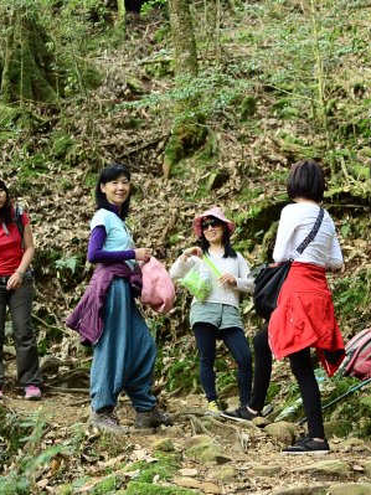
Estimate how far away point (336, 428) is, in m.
6.266
